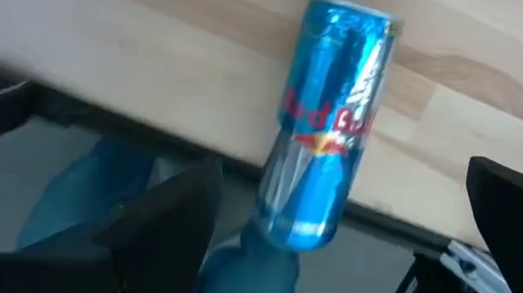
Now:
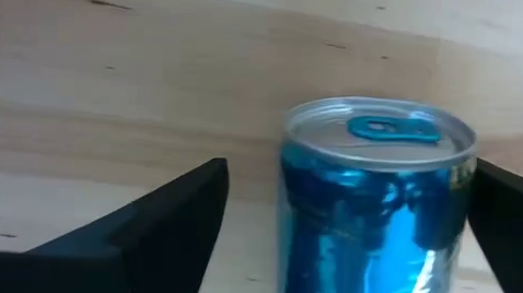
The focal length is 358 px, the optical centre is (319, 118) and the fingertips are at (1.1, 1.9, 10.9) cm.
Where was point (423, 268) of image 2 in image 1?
[367, 65]
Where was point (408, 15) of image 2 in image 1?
out of view
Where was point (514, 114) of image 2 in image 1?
[435, 40]
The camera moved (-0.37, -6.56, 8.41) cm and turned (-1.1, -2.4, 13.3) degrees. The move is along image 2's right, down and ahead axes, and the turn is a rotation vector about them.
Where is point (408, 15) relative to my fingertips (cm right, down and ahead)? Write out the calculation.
Same point in image 1: out of view, so can't triangulate
Estimated depth ~ 11.5 cm
Right of the camera = (x - centre x) * depth / focal length = (408 - 319) * 11.5 / 358 = 2.9 cm
Down from the camera = (y - centre y) * depth / focal length = (15 - 118) * 11.5 / 358 = -3.3 cm
From the fingertips = (right, down, depth) - fingertips = (2.9, -3.3, 11.5) - (1.1, 1.9, 10.9) = (1.8, -5.2, 0.6) cm
Would closing now pinch that exact spot? no
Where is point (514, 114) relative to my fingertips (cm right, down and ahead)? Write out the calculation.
Same point in image 1: (435, 40)
Lens distortion: small
Without the rotation = (435, 40) rotated by (1.1, 2.4, -13.3) degrees = (430, 5)
Shift in y = 5 - 114 = -109 px
Pixels from centre = 5 - 118 = -113 px
Depth = (focal length * move down - pixels from centre * move ahead) / shift = (358 * (-6.56) - (-113) * 8.41) / (-109) = (-2348.48 - (-950.33)) / (-109) = -1398.15 / (-109) = 12.8 cm
Right of the camera = (x - centre x) * depth / focal length = (514 - 319) * 12.8 / 358 = 7.0 cm
Down from the camera = (y - centre y) * depth / focal length = (114 - 118) * 12.8 / 358 = -0.1 cm
From the fingertips = (right, down, depth) - fingertips = (7.0, -0.1, 12.8) - (1.1, 1.9, 10.9) = (5.9, -2.0, 1.9) cm
Would closing now pinch that exact spot? no
